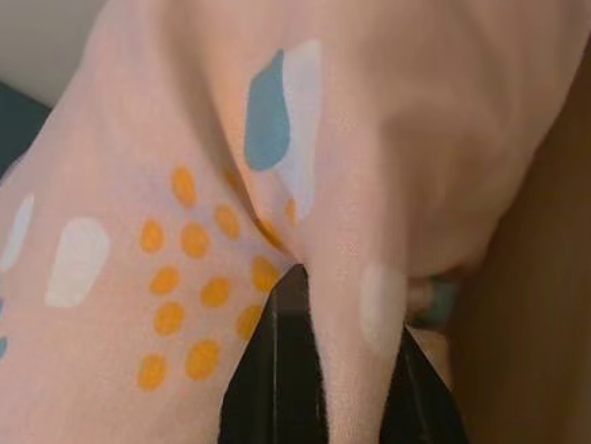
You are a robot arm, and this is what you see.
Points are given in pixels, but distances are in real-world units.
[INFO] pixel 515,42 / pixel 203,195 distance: 8 centimeters
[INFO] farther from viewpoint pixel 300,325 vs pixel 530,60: pixel 530,60
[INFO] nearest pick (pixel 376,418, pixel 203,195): pixel 376,418
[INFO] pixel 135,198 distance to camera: 13 centimeters
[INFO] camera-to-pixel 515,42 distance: 13 centimeters
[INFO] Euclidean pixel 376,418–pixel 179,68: 9 centimeters
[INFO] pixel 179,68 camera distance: 13 centimeters
